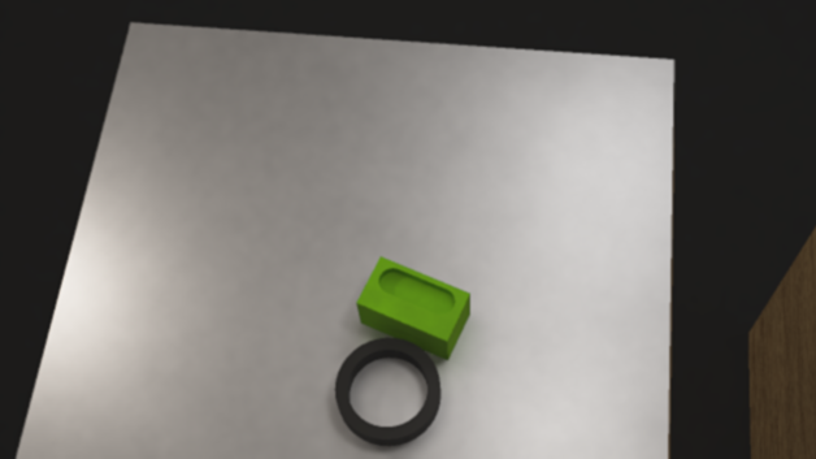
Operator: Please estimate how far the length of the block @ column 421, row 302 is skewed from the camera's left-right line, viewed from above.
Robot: Approximately 25°
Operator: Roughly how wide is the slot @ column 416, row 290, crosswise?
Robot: Approximately 1.1 inches
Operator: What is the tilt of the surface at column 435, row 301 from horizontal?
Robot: Approximately 0°
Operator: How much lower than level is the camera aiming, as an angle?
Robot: Approximately 64°
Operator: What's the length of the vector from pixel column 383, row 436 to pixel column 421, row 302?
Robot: Approximately 5.2 inches
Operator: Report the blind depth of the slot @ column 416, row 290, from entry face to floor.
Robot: Approximately 0.4 inches
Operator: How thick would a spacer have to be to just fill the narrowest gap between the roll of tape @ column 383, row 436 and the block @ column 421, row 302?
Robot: Approximately 0.2 inches
